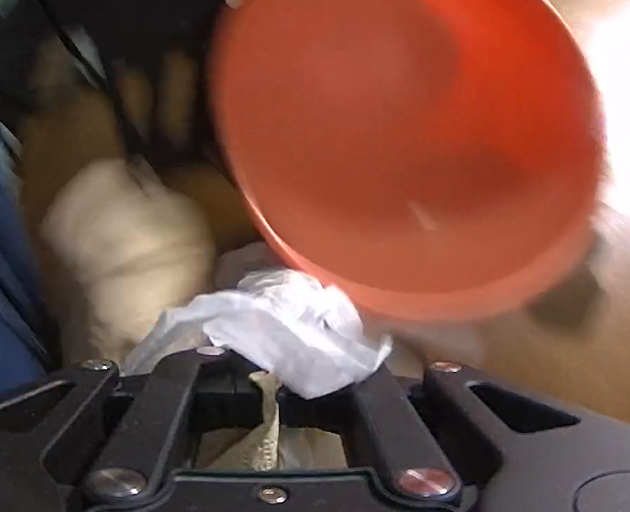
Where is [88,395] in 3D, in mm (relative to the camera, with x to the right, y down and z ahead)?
(-37, 24, 79)

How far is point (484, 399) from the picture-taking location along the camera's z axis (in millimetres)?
86

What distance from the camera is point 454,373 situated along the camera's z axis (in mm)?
91

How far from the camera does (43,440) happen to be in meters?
0.064

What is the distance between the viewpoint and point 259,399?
0.313ft

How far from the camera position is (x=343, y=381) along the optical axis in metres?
0.092

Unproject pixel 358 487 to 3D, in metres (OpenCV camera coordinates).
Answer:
(0.006, 0.029, 0.062)

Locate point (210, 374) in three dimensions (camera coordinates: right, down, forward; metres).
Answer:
(-0.019, 0.023, 0.097)

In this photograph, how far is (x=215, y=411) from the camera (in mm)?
92

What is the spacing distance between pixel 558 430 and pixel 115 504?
61 millimetres

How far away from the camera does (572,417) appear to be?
0.241 feet

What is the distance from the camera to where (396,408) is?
0.082 metres

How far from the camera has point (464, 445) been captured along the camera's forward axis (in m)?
0.077
